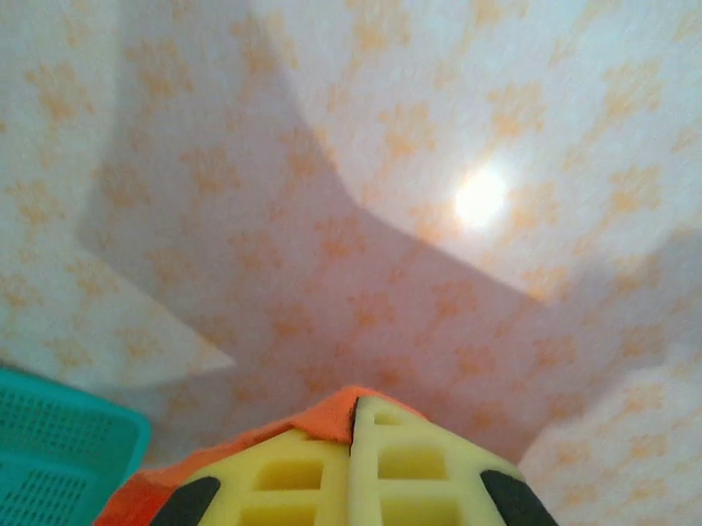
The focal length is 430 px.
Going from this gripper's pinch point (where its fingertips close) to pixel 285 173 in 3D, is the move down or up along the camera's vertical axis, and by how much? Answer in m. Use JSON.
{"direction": "up", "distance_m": 0.121}

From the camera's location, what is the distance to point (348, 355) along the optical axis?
514 mm

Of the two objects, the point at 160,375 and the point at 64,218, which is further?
the point at 160,375

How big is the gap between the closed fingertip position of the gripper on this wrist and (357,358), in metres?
0.429

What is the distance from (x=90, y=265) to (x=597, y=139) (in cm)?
52.4

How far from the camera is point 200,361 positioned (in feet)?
1.725

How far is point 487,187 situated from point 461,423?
0.319m

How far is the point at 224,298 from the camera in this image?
480 millimetres

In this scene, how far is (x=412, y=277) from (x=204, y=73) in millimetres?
278

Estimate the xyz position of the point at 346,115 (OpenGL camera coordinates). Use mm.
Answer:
(0, 132, -382)

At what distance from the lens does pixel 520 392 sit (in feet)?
1.745

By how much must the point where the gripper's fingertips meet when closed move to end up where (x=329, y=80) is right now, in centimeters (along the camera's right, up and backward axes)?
(-1.5, 19.2, -27.5)

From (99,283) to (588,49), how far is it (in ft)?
1.739

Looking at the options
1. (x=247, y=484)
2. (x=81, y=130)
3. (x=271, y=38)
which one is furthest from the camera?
(x=81, y=130)

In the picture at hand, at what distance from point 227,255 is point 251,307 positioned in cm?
6.8

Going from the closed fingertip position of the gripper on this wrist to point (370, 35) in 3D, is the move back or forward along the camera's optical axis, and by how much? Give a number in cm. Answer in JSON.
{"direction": "forward", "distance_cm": 25.8}

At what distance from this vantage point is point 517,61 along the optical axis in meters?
0.359

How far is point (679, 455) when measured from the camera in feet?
1.885

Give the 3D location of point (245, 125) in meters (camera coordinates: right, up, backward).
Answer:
(-0.091, 0.125, -0.389)

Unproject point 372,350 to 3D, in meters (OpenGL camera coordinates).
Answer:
(0.031, -0.101, -0.509)

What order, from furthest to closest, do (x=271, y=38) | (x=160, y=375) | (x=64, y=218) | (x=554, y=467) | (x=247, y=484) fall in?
(x=554, y=467) > (x=160, y=375) > (x=64, y=218) > (x=271, y=38) > (x=247, y=484)

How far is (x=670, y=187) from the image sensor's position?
405mm

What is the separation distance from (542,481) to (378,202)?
19.17 inches

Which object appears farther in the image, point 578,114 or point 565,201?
point 565,201

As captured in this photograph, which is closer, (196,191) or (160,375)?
(196,191)

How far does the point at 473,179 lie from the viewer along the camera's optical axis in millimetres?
406

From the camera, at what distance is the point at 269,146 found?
15.66 inches
